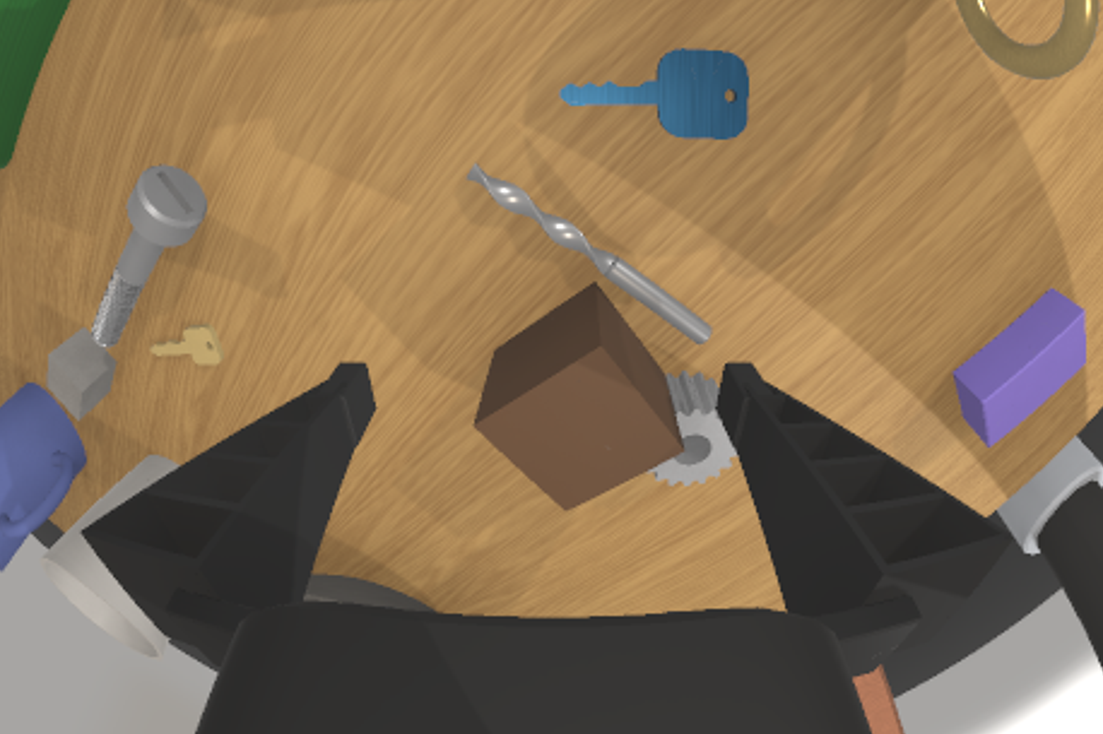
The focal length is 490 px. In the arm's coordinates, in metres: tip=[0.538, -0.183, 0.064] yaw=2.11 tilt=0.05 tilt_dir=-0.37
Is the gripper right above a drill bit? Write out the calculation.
Drill bit: at (605, 261)
Going straight down, the gripper lands at: (549, 333)
Error right in the picture ≈ 0.017 m
Error up in the picture ≈ 0.029 m
Picture right, in the arm's axes = (cos(yaw), sin(yaw)) = (cos(2.11), sin(2.11)) = (-0.513, 0.858)
Picture up, in the arm's axes = (-sin(yaw), cos(yaw)) = (-0.858, -0.513)
Move = error right × picture right + error up × picture up = 0.017 × (-0.513, 0.858) + 0.029 × (-0.858, -0.513) = (-0.034, 0.000) m
Goal = tip + move = (0.538, -0.183) + (-0.034, 0.000) = (0.504, -0.183) m
Length of the move = √((-0.034)² + 0.000²) = 0.034 m
Lined up (within 0.02 m)? 0.034 ≥ 0.02, so no
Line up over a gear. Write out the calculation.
Gear: at (697, 422)
Going straight down, the gripper lands at: (549, 333)
Error right in the picture ≈ 0.050 m
Error up in the picture ≈ -0.019 m
Picture right, in the arm's axes = (cos(yaw), sin(yaw)) = (cos(2.11), sin(2.11)) = (-0.513, 0.858)
Picture up, in the arm's axes = (-sin(yaw), cos(yaw)) = (-0.858, -0.513)
Move = error right × picture right + error up × picture up = 0.050 × (-0.513, 0.858) + (-0.019) × (-0.858, -0.513) = (-0.009, 0.053) m
Goal = tip + move = (0.538, -0.183) + (-0.009, 0.053) = (0.529, -0.130) m
Length of the move = √((-0.009)² + 0.053²) = 0.054 m
Lined up before moving (within 0.02 m)? 0.054 ≥ 0.02, so no
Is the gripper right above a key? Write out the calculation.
Key: at (682, 95)
Going straight down, the gripper lands at: (549, 333)
Error right in the picture ≈ 0.038 m
Error up in the picture ≈ 0.082 m
Picture right, in the arm's axes = (cos(yaw), sin(yaw)) = (cos(2.11), sin(2.11)) = (-0.513, 0.858)
Picture up, in the arm's axes = (-sin(yaw), cos(yaw)) = (-0.858, -0.513)
Move = error right × picture right + error up × picture up = 0.038 × (-0.513, 0.858) + 0.082 × (-0.858, -0.513) = (-0.090, -0.009) m
Goal = tip + move = (0.538, -0.183) + (-0.090, -0.009) = (0.448, -0.192) m
Length of the move = √((-0.090)² + (-0.009)²) = 0.090 m
Lined up (within 0.02 m)? 0.090 ≥ 0.02, so no
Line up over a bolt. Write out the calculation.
Bolt: at (162, 220)
Going straight down, the gripper lands at: (549, 333)
Error right in the picture ≈ -0.127 m
Error up in the picture ≈ 0.056 m
Picture right, in the arm's axes = (cos(yaw), sin(yaw)) = (cos(2.11), sin(2.11)) = (-0.513, 0.858)
Picture up, in the arm's axes = (-sin(yaw), cos(yaw)) = (-0.858, -0.513)
Move = error right × picture right + error up × picture up = -0.127 × (-0.513, 0.858) + 0.056 × (-0.858, -0.513) = (0.017, -0.138) m
Goal = tip + move = (0.538, -0.183) + (0.017, -0.138) = (0.555, -0.321) m
Length of the move = √(0.017² + (-0.138)²) = 0.139 m
Lined up before moving (within 0.02 m)? 0.139 ≥ 0.02, so no
